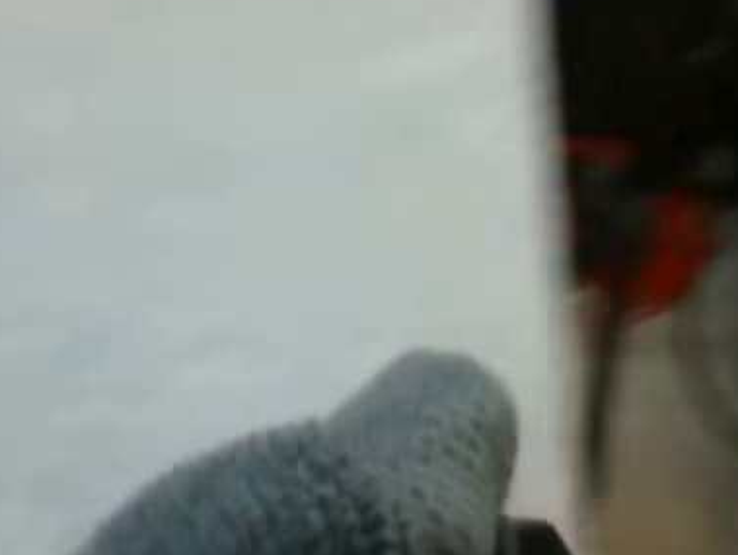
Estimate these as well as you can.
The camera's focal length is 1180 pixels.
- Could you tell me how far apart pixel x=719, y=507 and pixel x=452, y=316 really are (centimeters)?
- approximately 88.9 cm
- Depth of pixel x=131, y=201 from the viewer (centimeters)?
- approximately 49.7 cm
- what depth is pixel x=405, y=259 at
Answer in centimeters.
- approximately 51.6 cm
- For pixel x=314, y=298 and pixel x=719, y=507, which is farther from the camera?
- pixel x=719, y=507
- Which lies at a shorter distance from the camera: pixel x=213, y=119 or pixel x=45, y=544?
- pixel x=45, y=544
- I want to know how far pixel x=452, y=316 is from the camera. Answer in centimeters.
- approximately 50.9 cm
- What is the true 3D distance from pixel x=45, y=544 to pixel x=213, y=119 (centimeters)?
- approximately 19.6 cm
